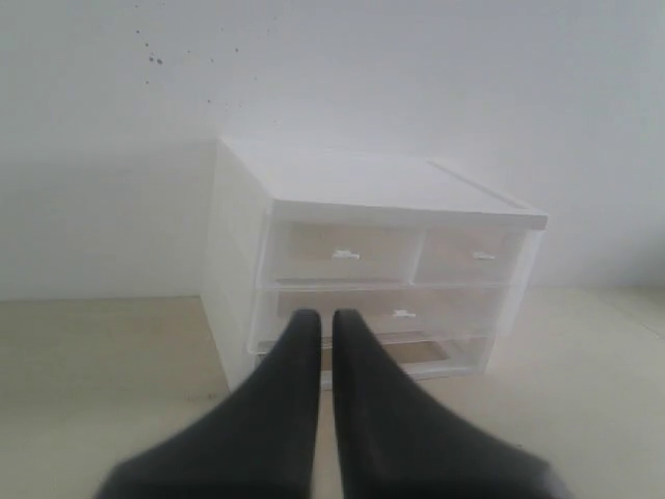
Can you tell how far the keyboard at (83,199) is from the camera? Not in this picture
Of the drawer at (343,253) and point (546,102), which has the smaller depth? The drawer at (343,253)
